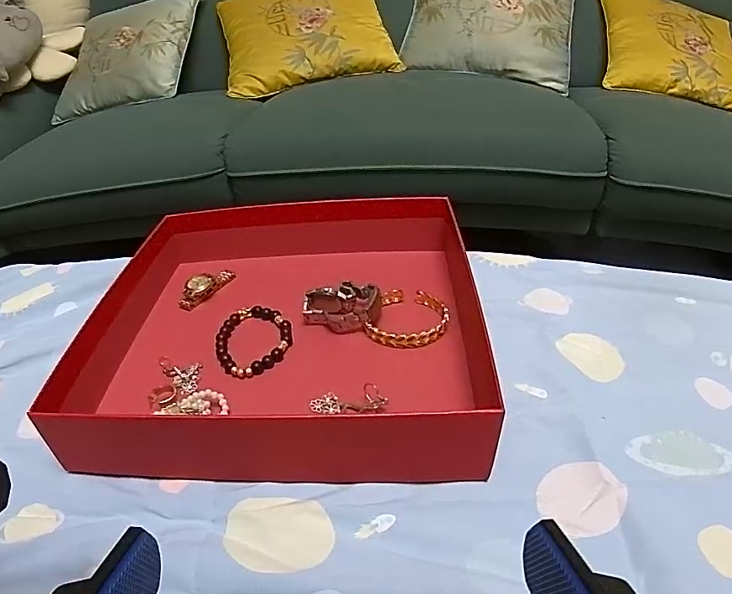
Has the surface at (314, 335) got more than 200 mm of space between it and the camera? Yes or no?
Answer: yes
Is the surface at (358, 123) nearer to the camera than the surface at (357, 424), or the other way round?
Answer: the surface at (357, 424)
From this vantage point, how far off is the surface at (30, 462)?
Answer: about 255 mm
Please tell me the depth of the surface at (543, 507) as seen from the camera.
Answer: about 221 mm
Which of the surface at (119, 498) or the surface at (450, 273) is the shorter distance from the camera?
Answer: the surface at (119, 498)
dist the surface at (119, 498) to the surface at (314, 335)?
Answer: about 163 mm
